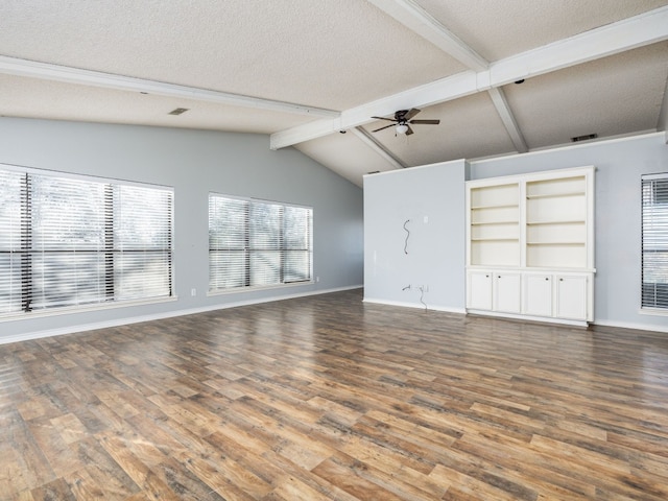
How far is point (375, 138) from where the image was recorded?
7.14 metres

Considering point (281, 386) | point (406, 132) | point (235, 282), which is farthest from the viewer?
point (235, 282)

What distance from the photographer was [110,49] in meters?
3.12

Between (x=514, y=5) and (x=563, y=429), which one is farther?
(x=514, y=5)

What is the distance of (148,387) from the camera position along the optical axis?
286 cm

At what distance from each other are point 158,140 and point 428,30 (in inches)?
172

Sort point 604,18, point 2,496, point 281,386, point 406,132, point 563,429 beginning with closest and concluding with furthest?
point 2,496 < point 563,429 < point 281,386 < point 604,18 < point 406,132

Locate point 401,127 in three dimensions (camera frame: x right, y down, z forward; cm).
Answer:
(103, -188, 542)

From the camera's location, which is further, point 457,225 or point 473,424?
point 457,225

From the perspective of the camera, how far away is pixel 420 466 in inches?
71.8

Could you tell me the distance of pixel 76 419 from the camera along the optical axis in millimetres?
2352

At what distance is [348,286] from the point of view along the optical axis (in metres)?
9.55

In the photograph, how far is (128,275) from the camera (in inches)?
214

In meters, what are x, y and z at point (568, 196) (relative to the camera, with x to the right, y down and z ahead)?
(3.53, -0.81, 5.32)

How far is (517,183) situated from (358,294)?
4.21 m

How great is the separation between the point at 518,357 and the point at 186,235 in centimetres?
525

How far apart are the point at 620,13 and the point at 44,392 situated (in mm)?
6185

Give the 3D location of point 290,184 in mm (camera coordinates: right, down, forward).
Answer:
(-979, -1498, 7988)

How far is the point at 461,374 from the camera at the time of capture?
10.3 ft

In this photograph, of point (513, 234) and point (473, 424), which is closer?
point (473, 424)

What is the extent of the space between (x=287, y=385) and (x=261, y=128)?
5248mm

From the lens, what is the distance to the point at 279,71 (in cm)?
412

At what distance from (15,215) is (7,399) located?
2742 mm
